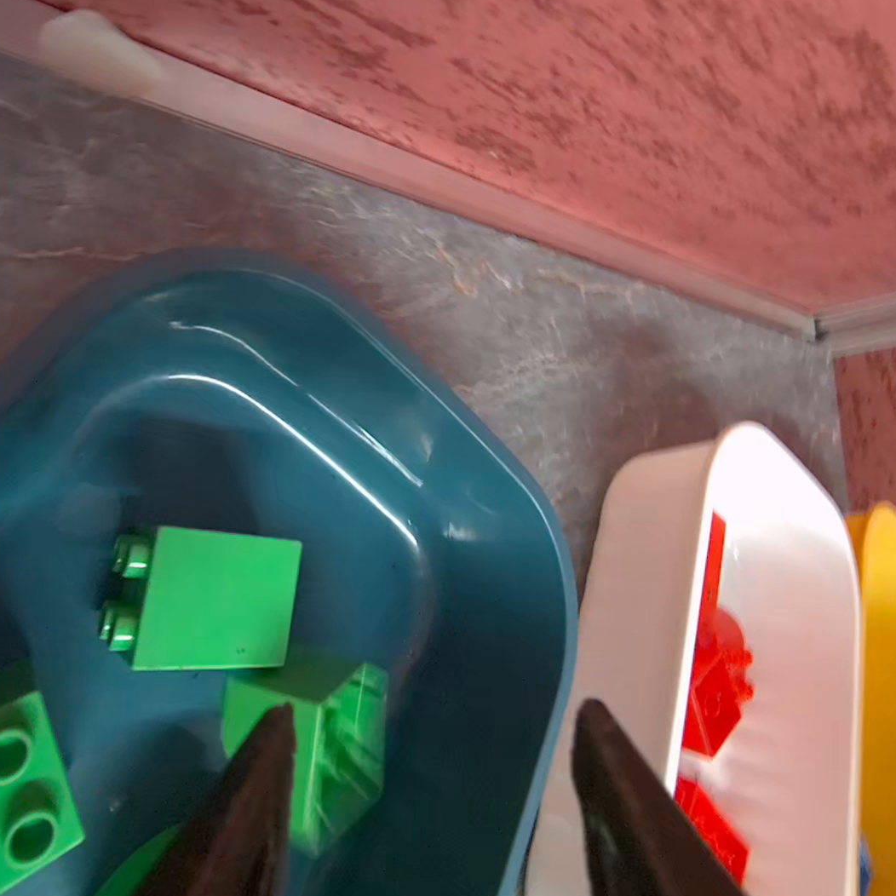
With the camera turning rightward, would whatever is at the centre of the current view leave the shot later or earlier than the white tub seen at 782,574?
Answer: earlier
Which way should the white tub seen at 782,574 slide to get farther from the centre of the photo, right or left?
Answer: right
